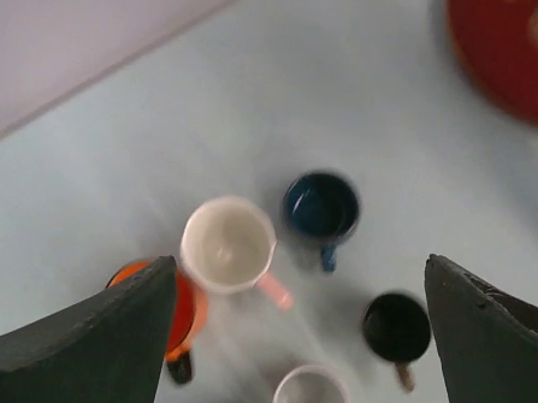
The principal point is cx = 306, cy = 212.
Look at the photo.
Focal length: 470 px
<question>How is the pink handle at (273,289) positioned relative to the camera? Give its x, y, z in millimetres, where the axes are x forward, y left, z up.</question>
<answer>(422, 29, -70)</answer>
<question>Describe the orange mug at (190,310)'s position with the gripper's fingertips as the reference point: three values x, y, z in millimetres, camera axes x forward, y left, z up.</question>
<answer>(290, 106, -75)</answer>
